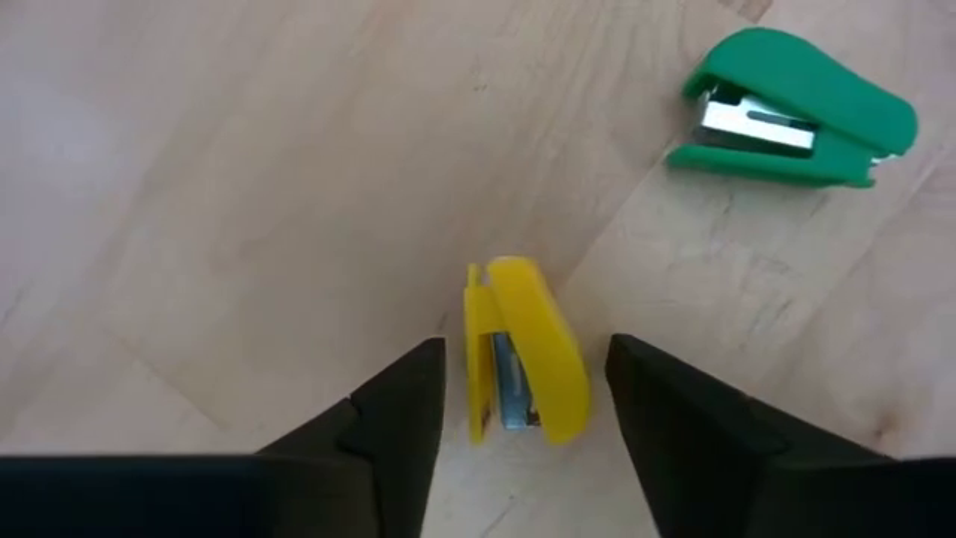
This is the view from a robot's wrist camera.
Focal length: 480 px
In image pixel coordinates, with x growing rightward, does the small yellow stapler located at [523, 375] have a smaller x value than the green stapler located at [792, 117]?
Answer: Yes.
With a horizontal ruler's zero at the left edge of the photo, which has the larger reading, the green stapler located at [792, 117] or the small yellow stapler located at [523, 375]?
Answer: The green stapler.
